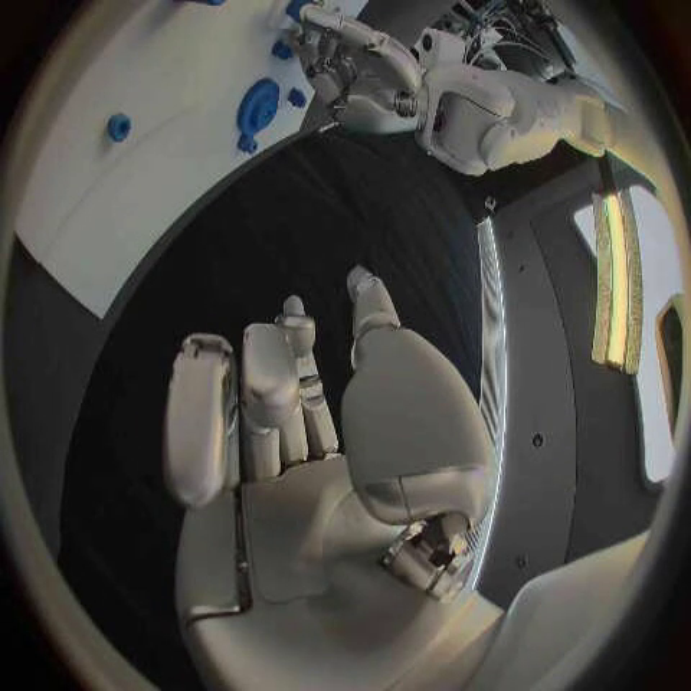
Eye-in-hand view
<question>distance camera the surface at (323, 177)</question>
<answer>Approximately 2.4 ft.</answer>
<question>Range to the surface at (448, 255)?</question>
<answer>Approximately 4.3 ft.</answer>
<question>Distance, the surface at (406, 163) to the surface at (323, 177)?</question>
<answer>Approximately 3.2 ft.</answer>
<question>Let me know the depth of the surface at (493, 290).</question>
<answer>Approximately 5.4 ft.</answer>
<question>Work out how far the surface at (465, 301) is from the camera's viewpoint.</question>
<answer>Approximately 4.5 ft.</answer>
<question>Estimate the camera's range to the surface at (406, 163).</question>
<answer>Approximately 4.0 ft.</answer>
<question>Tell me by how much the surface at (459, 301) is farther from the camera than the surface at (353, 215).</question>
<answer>Approximately 1.6 ft.</answer>
